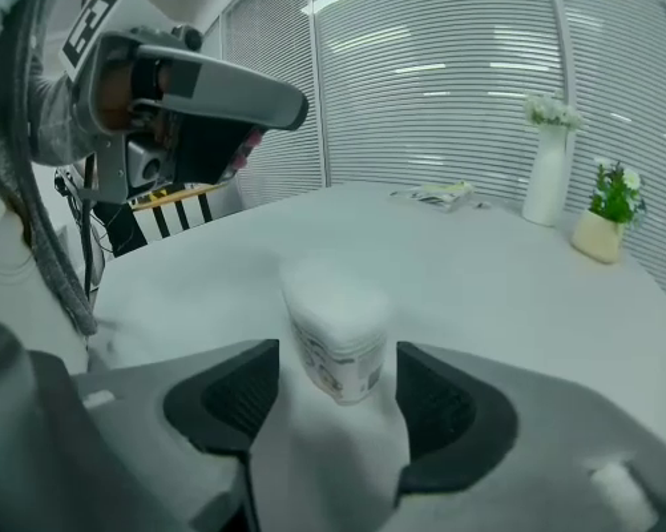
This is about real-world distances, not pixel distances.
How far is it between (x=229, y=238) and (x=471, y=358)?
45.5cm

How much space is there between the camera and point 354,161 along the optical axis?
95.2cm

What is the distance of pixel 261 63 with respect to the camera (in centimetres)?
93.1

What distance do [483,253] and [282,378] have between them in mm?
325

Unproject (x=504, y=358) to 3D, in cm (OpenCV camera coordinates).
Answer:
(14.3, 8.2, 13.3)

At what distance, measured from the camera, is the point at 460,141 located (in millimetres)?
616

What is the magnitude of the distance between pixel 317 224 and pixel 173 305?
31.9 cm

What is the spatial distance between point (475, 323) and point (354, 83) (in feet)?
3.549

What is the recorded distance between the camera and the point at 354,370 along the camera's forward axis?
0.109 m

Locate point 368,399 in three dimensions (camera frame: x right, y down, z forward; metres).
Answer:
(0.025, 0.097, 0.133)

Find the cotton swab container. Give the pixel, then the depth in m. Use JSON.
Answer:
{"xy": [338, 347], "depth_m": 0.098}

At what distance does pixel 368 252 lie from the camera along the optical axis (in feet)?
1.042

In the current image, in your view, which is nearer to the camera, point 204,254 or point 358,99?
point 204,254

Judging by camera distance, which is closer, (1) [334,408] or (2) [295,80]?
(1) [334,408]

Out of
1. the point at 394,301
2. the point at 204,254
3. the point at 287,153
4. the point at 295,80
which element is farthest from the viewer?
the point at 287,153

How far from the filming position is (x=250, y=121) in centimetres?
8.6

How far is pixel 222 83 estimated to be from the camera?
0.068 meters

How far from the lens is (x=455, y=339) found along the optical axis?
0.161 meters
